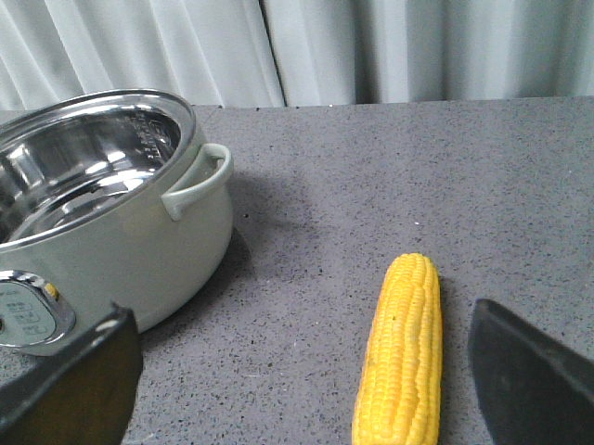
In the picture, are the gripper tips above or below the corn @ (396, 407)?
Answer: The gripper tips appear above the corn @ (396, 407) in the picture.
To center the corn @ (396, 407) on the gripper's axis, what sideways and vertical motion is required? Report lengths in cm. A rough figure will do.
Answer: The gripper should go 5 cm right and 12 cm down.
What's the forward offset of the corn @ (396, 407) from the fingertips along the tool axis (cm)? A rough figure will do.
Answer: Roughly 10 cm ahead of the tips.
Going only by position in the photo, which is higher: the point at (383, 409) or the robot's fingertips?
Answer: The robot's fingertips are higher in the photo.
